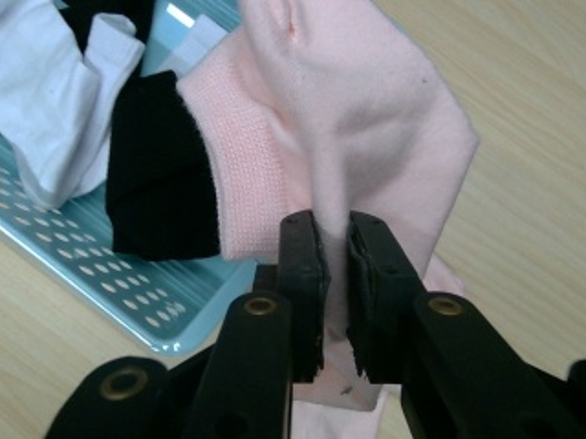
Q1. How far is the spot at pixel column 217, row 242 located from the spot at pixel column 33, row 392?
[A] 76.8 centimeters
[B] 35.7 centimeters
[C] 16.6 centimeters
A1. [C] 16.6 centimeters

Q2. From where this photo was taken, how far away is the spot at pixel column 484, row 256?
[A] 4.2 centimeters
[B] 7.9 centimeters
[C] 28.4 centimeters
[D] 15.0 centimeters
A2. [C] 28.4 centimeters

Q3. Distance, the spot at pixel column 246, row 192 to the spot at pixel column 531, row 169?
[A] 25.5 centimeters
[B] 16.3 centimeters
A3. [A] 25.5 centimeters

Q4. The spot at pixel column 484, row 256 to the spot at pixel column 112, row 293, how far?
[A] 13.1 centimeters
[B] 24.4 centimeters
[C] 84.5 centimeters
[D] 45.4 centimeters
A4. [B] 24.4 centimeters

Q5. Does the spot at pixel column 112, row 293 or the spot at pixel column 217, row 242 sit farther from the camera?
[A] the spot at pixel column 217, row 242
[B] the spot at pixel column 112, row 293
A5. [A] the spot at pixel column 217, row 242

